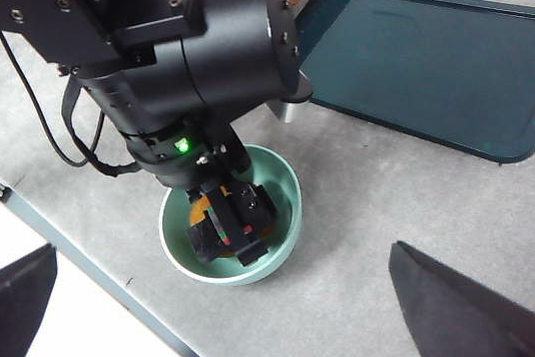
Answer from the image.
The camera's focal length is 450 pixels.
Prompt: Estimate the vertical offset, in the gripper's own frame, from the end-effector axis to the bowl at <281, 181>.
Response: You'd move 9.0 centimeters down.

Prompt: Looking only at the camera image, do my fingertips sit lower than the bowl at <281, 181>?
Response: Yes.

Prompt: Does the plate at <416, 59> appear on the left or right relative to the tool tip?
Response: From what I can see, right.

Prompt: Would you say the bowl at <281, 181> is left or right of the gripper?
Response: For the bowl at <281, 181>, it's right.

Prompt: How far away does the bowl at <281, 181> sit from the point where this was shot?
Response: The bowl at <281, 181> sits about 37.8 centimeters away.

